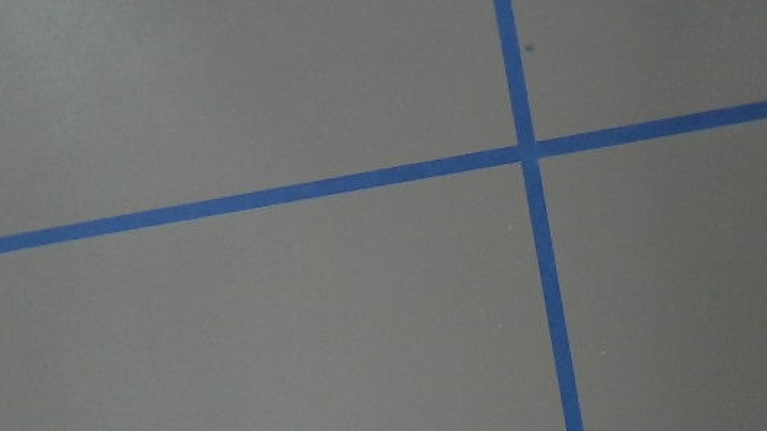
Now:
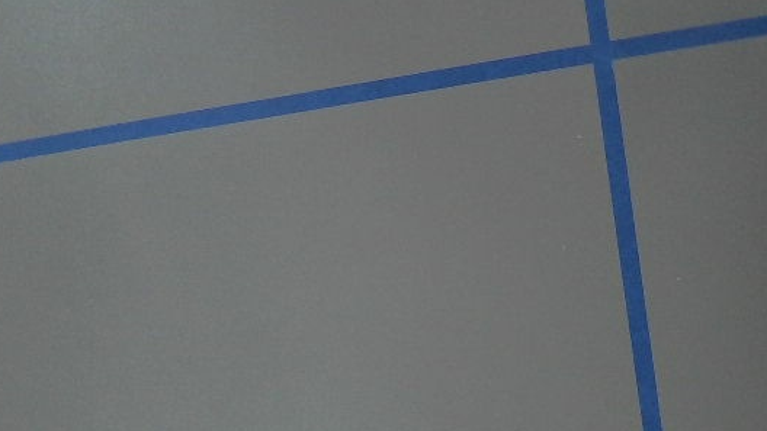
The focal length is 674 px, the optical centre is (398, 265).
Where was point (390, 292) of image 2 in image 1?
[388, 310]
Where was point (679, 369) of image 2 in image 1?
[669, 391]
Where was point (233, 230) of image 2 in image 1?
[236, 245]
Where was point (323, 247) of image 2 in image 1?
[324, 264]
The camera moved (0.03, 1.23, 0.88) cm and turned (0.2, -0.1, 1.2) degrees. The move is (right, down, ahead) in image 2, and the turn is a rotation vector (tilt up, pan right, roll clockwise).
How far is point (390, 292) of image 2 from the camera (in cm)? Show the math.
Same point in image 1: (388, 310)
Lens distortion: small
Without the rotation = (388, 310) rotated by (-0.2, 0.1, -1.2) degrees = (390, 313)
Parallax in y = 313 - 292 = 21 px
Pixels from centre = 313 - 265 = 48 px
Depth = (focal length * move down - pixels from centre * move ahead) / parallax = (674 * 1.23 - 48 * 0.88) / 21 = (829.02 - 42.24) / 21 = 786.78 / 21 = 37.5 cm
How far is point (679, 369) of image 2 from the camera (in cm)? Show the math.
Same point in image 1: (669, 391)
Lens distortion: small
Without the rotation = (669, 391) rotated by (-0.2, 0.1, -1.2) degrees = (673, 388)
Parallax in y = 388 - 369 = 19 px
Pixels from centre = 388 - 265 = 123 px
Depth = (focal length * move down - pixels from centre * move ahead) / parallax = (674 * 1.23 - 123 * 0.88) / 19 = (829.02 - 108.24) / 19 = 720.78 / 19 = 37.9 cm
